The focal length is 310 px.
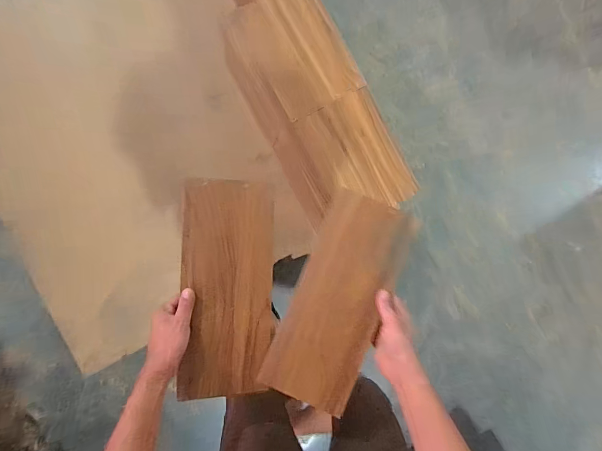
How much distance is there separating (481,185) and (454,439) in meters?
1.29

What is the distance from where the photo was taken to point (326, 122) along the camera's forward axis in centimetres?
86.9

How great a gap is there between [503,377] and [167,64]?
1824mm

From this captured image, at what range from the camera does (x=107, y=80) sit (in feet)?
3.31

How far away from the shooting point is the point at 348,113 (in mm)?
893

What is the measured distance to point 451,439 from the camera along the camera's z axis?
37.6 cm

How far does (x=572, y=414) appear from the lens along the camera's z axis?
52.47 inches

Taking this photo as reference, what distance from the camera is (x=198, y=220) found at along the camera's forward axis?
0.49m

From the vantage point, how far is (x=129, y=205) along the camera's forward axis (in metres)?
1.09

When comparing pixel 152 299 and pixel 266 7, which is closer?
pixel 266 7

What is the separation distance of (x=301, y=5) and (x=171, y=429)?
4.651ft

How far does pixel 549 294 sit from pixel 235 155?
4.919ft

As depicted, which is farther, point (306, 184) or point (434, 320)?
point (434, 320)

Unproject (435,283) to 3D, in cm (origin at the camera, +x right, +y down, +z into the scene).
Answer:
(57.5, 25.0, 134.2)

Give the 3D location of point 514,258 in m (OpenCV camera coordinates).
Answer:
(0.979, 0.153, 1.440)

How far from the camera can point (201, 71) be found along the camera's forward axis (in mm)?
1159

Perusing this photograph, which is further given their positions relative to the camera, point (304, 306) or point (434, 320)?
point (434, 320)

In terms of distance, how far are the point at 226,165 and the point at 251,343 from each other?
0.88m

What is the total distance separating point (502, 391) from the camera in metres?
1.33

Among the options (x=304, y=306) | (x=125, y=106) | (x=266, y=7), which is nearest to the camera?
(x=304, y=306)

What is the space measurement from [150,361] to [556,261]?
5.706 ft

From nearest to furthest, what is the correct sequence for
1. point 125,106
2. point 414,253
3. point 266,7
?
point 266,7, point 125,106, point 414,253

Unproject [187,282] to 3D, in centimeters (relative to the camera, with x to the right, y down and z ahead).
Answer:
(-17.6, 8.9, 48.5)
